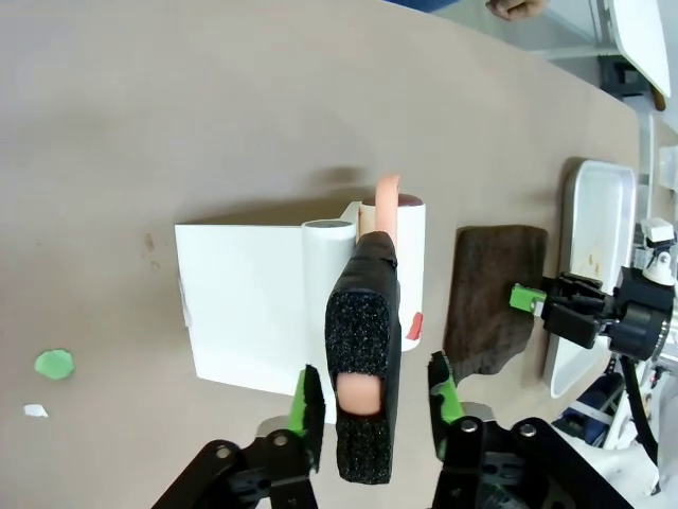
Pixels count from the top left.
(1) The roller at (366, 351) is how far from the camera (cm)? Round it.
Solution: 12
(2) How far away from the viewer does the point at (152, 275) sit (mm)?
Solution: 214
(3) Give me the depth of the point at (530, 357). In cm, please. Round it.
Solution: 48
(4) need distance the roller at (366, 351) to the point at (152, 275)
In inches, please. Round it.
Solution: 6
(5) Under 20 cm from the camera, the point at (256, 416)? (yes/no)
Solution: no
